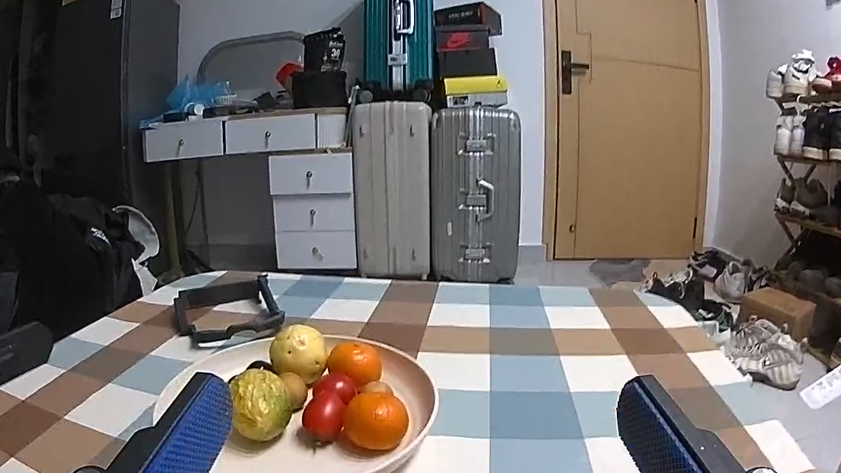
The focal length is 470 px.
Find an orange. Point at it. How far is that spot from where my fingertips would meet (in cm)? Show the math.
Where the fingertips would meet: pixel (428, 379), depth ≈ 12.9 cm
Orange: pixel (375, 416), depth ≈ 28.6 cm
Forward = object depth − fingertip depth = 28.6 − 12.9 = 15.7 cm
Right of the fingertips ≈ -3.2 cm
Down from the fingertips ≈ 7.0 cm
Straight-line distance = √(forward² + right² + down²) = √(15.7² + (-3.2)² + 7.0²) = 17.5 cm
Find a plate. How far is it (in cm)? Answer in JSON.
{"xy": [287, 468], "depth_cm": 27.1}
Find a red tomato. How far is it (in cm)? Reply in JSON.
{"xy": [325, 413], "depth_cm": 29.8}
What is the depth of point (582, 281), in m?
2.338
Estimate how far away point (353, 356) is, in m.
0.361
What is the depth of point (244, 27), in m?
2.477
